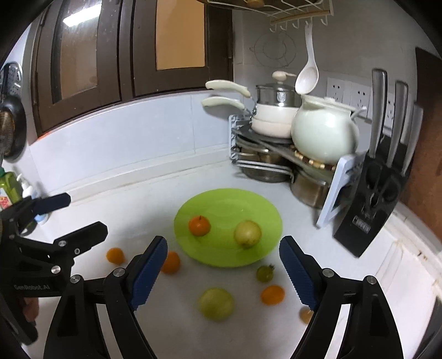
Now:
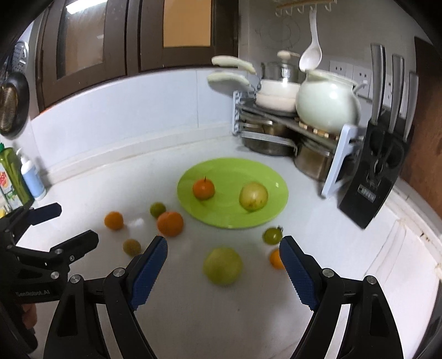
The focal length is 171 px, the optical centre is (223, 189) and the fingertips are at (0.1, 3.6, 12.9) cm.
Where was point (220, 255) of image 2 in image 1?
[214, 294]
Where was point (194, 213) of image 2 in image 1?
[190, 251]
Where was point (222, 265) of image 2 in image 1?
[216, 303]
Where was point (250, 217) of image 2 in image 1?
[244, 256]
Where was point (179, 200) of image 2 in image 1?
[175, 236]
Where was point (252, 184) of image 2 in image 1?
[246, 223]
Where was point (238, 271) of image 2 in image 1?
[231, 308]
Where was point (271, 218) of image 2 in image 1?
[263, 256]
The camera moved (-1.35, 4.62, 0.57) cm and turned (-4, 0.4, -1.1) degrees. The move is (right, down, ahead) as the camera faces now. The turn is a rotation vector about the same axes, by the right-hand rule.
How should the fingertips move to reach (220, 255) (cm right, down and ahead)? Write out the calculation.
Same point in image 1: (214, 294)
Lens distortion: too large to triangulate
Depth by eye: about 18.7 cm
Right of the camera: about -0.4 cm
Down from the camera: about 7.6 cm
From the fingertips = (right, down, depth) - fingertips = (-0.4, 7.6, 18.7) - (0.1, 3.6, 12.9) = (-0.5, 4.0, 5.8) cm
Between the fingers? no
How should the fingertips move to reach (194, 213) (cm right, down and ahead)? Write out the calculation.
Same point in image 1: (190, 251)
Lens distortion: too large to triangulate
Depth by eye: about 27.3 cm
Right of the camera = (x - centre x) * depth / focal length = (194 - 223) * 27.3 / 171 = -4.6 cm
Down from the camera = (y - centre y) * depth / focal length = (213 - 189) * 27.3 / 171 = 3.8 cm
From the fingertips = (right, down, depth) - fingertips = (-4.6, 3.8, 27.3) - (0.1, 3.6, 12.9) = (-4.7, 0.2, 14.4) cm
Between the fingers? no
